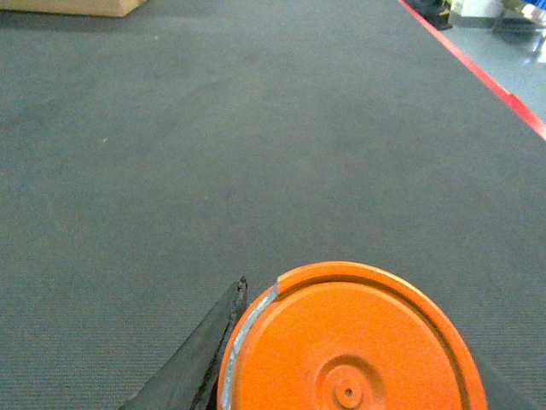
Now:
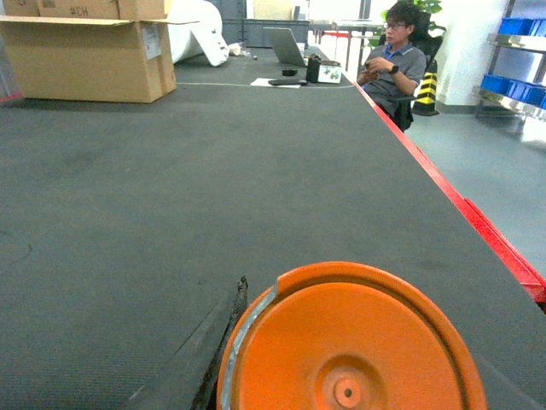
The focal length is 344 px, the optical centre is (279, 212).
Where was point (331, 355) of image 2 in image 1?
moved
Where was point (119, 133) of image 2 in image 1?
[82, 70]
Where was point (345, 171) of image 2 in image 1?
[431, 137]
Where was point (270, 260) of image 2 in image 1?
hidden
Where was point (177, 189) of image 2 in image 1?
[188, 179]
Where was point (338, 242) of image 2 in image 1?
[481, 294]
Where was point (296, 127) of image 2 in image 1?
[336, 59]
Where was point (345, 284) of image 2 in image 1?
moved
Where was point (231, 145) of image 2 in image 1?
[253, 91]
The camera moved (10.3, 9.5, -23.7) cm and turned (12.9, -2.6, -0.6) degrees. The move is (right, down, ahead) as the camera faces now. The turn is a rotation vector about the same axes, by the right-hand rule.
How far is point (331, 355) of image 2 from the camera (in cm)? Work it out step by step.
Match in image 1: it moved, so can't triangulate
Depth by eye ≈ 6.4 cm
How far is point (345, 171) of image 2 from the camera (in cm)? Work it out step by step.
Match in image 1: (431, 137)
Lens distortion: small
Corrected for the turn = (431, 137) rotated by (-12.9, 2.6, 0.6) degrees = (447, 217)
Disparity in x = 447 − 345 = 102 px
Pixels from centre = 447 − 279 = 168 px
Depth = (focal length × move right − pixels from centre × move ahead) ÷ disparity = (344 × 10.3 − 168 × (-23.7)) ÷ 102 = (3543.2 − (-3981.6)) ÷ 102 = 7524.8 ÷ 102 = 73.8 cm
